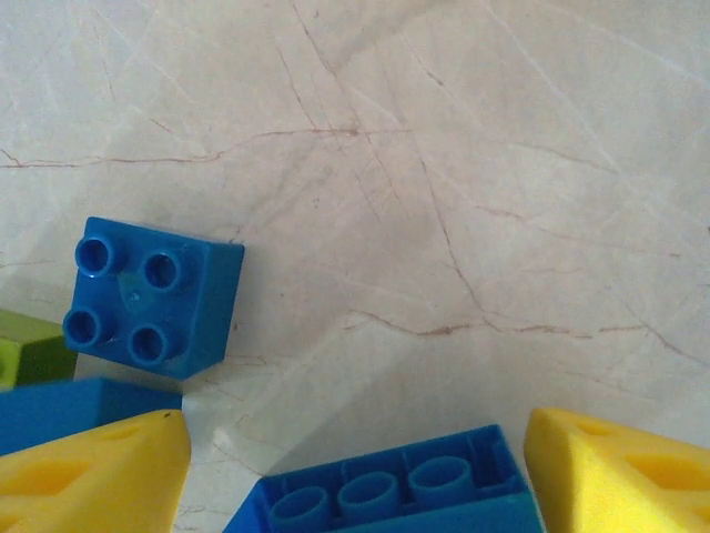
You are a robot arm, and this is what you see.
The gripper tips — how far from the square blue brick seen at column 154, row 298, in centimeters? Roughly 5 cm.
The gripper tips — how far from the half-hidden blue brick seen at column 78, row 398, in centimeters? Roughly 6 cm.
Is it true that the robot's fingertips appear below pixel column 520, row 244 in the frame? Yes.
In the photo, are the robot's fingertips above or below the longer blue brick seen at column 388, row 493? Above.
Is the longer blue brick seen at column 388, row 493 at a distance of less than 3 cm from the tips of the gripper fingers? yes
